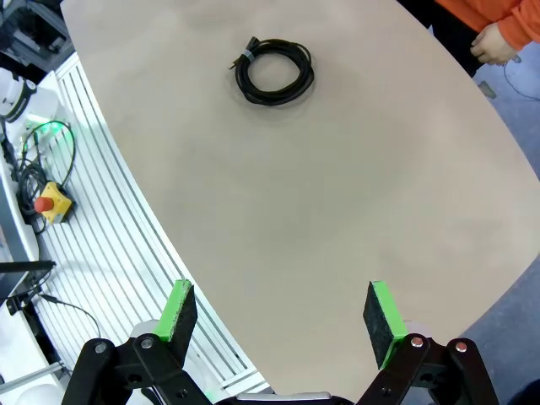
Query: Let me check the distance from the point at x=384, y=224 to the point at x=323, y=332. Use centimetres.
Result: 18.7
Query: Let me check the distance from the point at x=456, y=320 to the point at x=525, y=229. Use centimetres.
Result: 20.4
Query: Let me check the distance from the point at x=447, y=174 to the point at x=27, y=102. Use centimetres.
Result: 96.2
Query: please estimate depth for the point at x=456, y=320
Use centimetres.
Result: 40.9
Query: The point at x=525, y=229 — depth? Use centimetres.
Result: 40.4
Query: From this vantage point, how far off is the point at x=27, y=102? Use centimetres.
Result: 58.8
